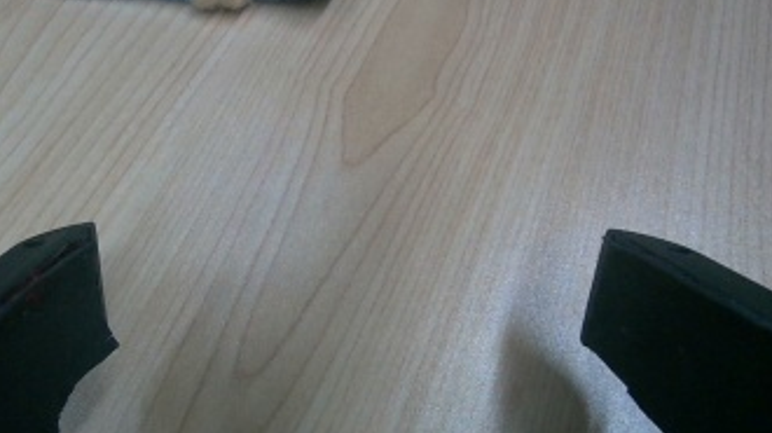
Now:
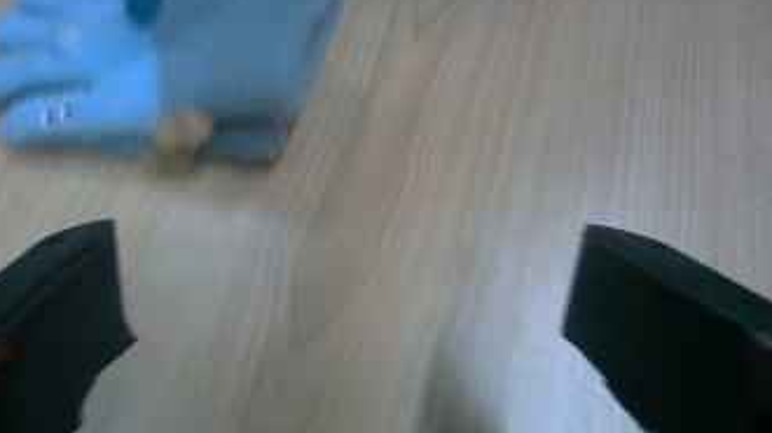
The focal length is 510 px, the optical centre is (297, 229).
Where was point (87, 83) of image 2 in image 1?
out of view
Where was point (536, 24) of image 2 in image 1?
out of view
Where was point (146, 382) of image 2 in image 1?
[187, 191]
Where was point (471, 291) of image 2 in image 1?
[535, 123]
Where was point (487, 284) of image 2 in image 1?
[553, 117]
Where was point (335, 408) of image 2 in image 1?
[386, 220]
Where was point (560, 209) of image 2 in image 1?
[634, 54]
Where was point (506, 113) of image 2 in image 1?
out of view
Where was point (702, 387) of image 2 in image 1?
on the gripper
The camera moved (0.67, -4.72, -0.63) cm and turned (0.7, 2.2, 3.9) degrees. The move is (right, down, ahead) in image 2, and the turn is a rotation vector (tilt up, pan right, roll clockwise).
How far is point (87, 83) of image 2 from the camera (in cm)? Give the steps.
Same point in image 1: out of view, so can't triangulate
Depth by eye ≈ 16.5 cm
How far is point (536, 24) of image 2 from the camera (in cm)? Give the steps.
Same point in image 1: out of view, so can't triangulate
Depth by eye ≈ 19.0 cm
